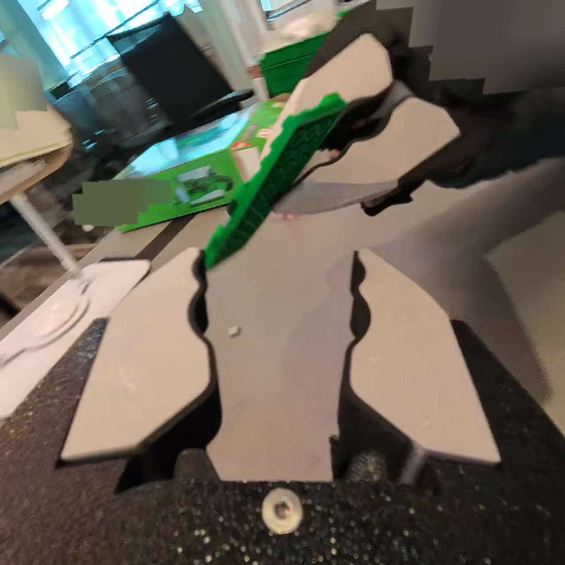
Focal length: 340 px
**Looking at this photo, what's the depth of the point at column 3, row 393?
[A] 13.7 inches
[B] 25.2 inches**
[A]

**I need to know which of the green lego box near column 198, row 172 and the flat green lego plate near column 281, row 172 is farther from the camera.
[A] the green lego box
[B] the flat green lego plate**
[A]

**So how far away from us is the grey table near column 530, row 308 in this picture?
[A] 29.9 inches
[B] 15.8 inches
[C] 8.3 inches**
[C]

**Could you estimate how far the point at column 396, row 400 is from the camera?
[A] 2.8 inches
[B] 1.3 inches**
[A]

**How far off is the point at column 198, row 404 from whoever took this picture?
[A] 2.7 inches
[B] 0.7 inches
[C] 1.4 inches**
[A]

**Say which is nearer to the lens: the point at column 218, row 30 or the point at column 73, row 163.
[A] the point at column 218, row 30
[B] the point at column 73, row 163**
[B]

**depth from camera for the point at column 464, row 290
[A] 20.1 inches
[B] 9.5 inches**
[B]

